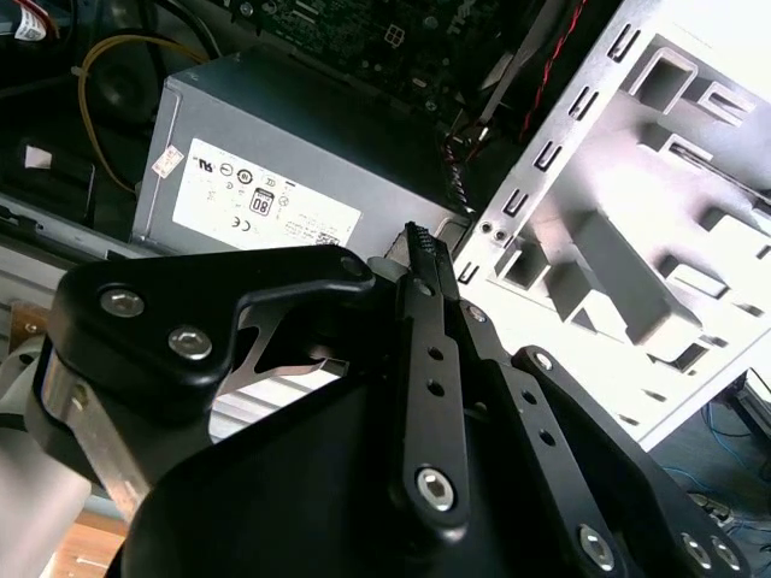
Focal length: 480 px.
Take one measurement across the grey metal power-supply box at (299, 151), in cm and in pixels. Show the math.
Physical size ≈ 15.1 cm
Edges: (151, 148), (439, 155)
Size in pixels = √((439 - 151)² + (155 - 148)²) = 288 px
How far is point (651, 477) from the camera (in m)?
0.089
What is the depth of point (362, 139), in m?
0.239
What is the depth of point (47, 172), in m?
0.215
